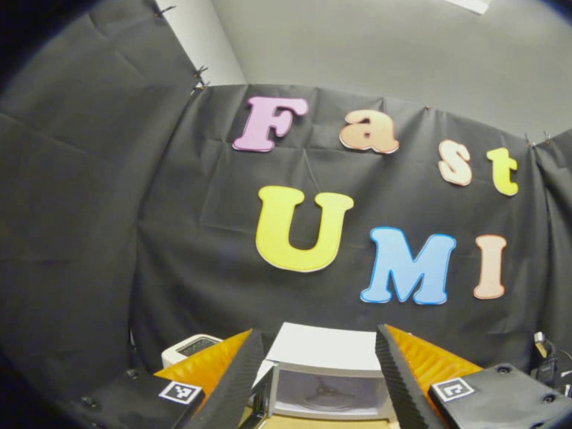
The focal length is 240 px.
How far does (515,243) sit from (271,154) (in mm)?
1169

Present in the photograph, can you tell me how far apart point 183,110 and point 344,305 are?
123.0cm

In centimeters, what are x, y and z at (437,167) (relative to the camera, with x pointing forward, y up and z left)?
(81.7, 22.9, -61.0)

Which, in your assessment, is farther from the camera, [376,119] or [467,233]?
[376,119]

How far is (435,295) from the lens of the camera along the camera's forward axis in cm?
72.1

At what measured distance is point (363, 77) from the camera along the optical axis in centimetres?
191.7

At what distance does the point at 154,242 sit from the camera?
2.778 feet

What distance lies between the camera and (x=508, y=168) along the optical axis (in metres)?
0.729

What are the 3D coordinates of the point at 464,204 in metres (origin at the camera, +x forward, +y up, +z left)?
(0.767, 0.055, -0.717)

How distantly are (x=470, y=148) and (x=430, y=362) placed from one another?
1.120 meters

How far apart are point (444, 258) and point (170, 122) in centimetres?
134.6

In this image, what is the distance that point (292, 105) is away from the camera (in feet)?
3.317

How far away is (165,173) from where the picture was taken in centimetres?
93.0

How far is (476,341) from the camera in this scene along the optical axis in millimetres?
605

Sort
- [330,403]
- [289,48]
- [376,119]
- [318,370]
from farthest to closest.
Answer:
[289,48] > [376,119] > [330,403] > [318,370]

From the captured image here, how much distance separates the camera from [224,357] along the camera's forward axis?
0.350ft

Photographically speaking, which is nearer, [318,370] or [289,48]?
[318,370]

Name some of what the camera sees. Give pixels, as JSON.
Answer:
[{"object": "small white appliance", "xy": [189, 350]}, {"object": "microwave oven", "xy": [326, 379]}]
